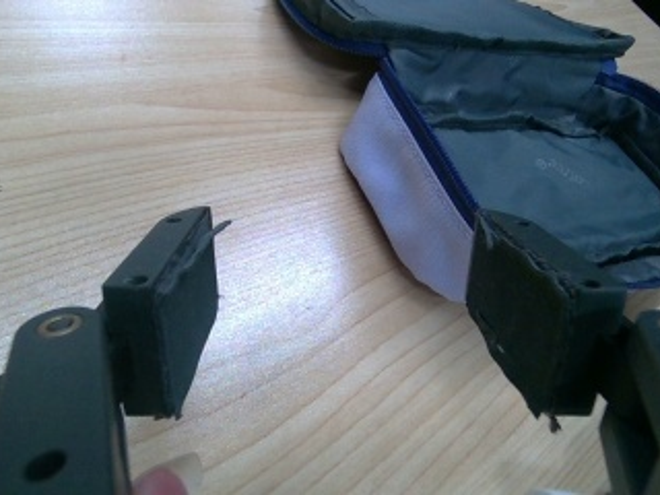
- which one closer to camera, the spot at pixel (186, 283) or the spot at pixel (623, 188)?
- The spot at pixel (186, 283).
- How far are the spot at pixel (481, 427) and the case located at (539, 155) from each other in centimeters?
- 16.2 centimeters.
- closer to camera: the spot at pixel (460, 405) or the case located at (539, 155)?
- The spot at pixel (460, 405).
- Could you check which is nearer to the camera, the spot at pixel (444, 322) or the spot at pixel (48, 172)?
- The spot at pixel (48, 172).
- How far away from the viewer does the spot at pixel (106, 69) sit in centimeters?
- 18.1 centimeters.
- What's the distance between the spot at pixel (623, 188) and the spot at pixel (444, 322) in centimeters?
- 16.3 centimeters.
- The spot at pixel (481, 427) — depth in centimeters?
- 16.5 centimeters.
